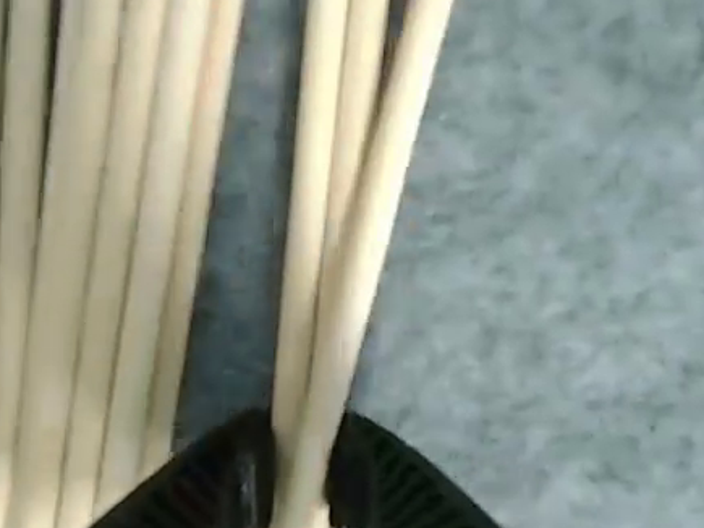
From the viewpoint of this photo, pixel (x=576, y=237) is 0.115 m away.
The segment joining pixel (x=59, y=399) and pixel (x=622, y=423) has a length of 0.091 m.
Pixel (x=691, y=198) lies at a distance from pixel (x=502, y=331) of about 0.035 m.
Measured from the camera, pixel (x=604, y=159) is 0.113 m away.
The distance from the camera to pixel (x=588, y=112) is 0.112 m.
